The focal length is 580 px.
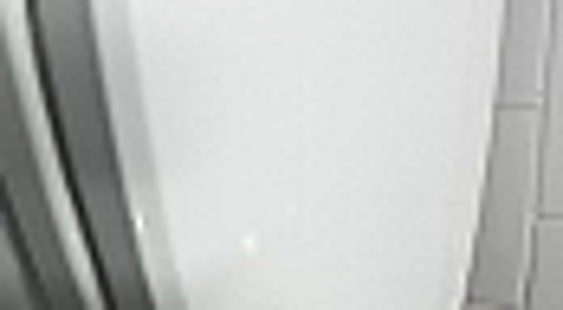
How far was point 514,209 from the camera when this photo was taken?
1.542 feet

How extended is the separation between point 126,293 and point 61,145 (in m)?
0.037

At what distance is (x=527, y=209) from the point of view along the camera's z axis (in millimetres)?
466

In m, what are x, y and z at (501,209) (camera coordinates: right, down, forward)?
(0.162, 0.043, 0.475)

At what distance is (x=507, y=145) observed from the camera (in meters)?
0.465

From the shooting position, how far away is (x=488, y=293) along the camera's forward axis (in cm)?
49.3

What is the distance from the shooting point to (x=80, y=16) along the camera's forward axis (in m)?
0.108

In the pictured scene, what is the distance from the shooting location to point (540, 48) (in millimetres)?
444

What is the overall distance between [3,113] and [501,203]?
424mm

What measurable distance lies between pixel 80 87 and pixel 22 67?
1.2 centimetres

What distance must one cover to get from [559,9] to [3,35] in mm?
408

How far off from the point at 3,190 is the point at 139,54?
0.044 m

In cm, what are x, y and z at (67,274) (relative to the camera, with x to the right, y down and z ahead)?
(-4.8, 2.7, 12.5)

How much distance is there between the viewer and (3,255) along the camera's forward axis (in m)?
0.128

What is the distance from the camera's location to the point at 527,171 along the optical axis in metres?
0.462

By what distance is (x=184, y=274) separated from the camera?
5.22 inches

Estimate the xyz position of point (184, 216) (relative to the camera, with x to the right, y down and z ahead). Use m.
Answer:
(-0.022, 0.014, 0.132)

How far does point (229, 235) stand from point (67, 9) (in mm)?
70
